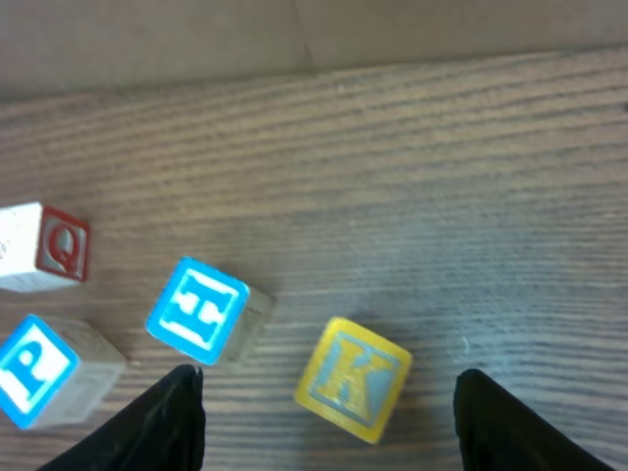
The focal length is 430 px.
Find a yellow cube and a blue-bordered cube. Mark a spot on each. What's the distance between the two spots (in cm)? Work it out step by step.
Yellow cube: pixel (359, 365), depth ≈ 13.9 cm
Blue-bordered cube: pixel (209, 314), depth ≈ 15.0 cm
Gap across the image ≈ 5.4 cm
Depth gap = 15.0 − 13.9 = 1.1 cm
Total distance = √(gap across the image² + depth gap²) = √(5.4² + 1.1²) = 5.5 cm
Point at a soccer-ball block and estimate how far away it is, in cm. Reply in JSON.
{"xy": [29, 240], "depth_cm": 17.2}
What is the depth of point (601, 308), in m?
0.159
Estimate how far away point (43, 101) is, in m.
0.238
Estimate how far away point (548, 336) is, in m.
0.159
